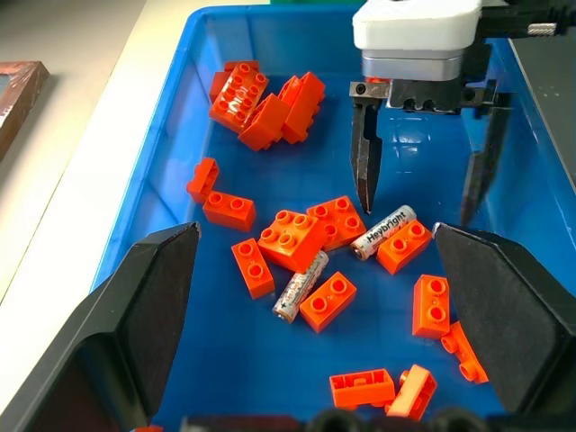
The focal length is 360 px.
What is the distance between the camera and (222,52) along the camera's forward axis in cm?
29.3

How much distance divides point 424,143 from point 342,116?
2.58 inches

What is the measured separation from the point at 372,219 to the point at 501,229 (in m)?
0.078

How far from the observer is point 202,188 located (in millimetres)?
240

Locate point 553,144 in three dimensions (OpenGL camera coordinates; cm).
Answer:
(14.1, 3.9, -18.5)

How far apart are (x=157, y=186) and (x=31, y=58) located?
0.259 meters

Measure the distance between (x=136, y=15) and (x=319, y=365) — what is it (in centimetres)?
39.2

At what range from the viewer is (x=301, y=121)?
26.3 cm

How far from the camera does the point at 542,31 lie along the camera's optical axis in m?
0.138

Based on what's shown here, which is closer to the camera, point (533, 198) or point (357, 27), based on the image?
point (357, 27)

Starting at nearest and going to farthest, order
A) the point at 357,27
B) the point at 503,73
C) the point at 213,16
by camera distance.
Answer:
1. the point at 357,27
2. the point at 503,73
3. the point at 213,16

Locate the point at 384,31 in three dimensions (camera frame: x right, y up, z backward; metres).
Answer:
(0.036, 0.068, -0.129)

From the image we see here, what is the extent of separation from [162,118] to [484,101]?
17.6 centimetres

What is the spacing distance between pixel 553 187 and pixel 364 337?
12.2 cm

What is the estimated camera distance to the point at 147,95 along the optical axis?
305mm

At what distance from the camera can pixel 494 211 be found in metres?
0.223

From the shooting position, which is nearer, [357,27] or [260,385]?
[357,27]

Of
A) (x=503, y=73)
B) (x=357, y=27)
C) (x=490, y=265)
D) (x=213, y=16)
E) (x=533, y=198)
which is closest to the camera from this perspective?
(x=490, y=265)

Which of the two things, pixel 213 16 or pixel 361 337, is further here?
pixel 213 16

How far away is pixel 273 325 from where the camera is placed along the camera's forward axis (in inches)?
8.00

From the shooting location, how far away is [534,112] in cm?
19.6

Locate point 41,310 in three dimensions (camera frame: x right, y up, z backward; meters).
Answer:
(-0.148, -0.057, -0.212)

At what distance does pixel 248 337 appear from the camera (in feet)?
0.657
